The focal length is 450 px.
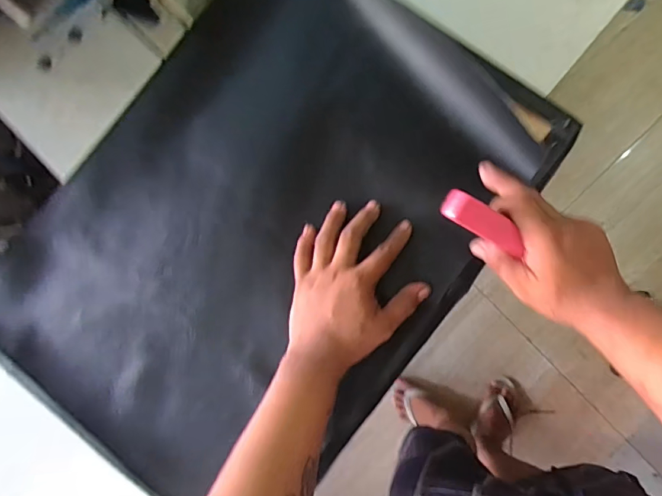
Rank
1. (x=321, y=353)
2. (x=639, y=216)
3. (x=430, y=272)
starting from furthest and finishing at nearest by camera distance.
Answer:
(x=639, y=216), (x=430, y=272), (x=321, y=353)

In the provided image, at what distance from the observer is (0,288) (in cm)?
58.9

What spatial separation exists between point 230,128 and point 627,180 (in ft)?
4.021

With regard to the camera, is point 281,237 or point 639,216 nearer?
point 281,237

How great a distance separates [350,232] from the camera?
47.7 cm

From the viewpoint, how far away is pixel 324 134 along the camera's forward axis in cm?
53.9

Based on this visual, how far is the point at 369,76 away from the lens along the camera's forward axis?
521 mm

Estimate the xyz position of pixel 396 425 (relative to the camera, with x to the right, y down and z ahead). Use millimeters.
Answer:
(202, 536, 1307)

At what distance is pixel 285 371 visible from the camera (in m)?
0.436

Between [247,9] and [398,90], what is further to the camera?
[247,9]

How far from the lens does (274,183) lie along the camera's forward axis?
0.541 m

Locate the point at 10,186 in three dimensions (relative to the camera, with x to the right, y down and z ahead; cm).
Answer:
(-100.9, -19.3, 165.9)

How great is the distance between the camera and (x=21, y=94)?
80.5cm

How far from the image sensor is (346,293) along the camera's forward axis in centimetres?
45.3

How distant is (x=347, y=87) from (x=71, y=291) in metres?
0.391

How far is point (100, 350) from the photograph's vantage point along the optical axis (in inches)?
21.72

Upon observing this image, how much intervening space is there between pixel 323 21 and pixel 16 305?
48.3 cm

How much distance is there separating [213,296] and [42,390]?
0.767 feet

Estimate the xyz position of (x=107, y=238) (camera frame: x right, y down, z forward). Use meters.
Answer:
(-0.260, -0.009, 0.592)

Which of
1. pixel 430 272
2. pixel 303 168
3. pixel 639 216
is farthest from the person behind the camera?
pixel 639 216

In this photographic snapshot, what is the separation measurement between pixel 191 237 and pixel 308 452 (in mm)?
280

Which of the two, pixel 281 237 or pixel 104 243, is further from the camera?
pixel 104 243

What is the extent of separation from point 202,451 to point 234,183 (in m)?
0.299
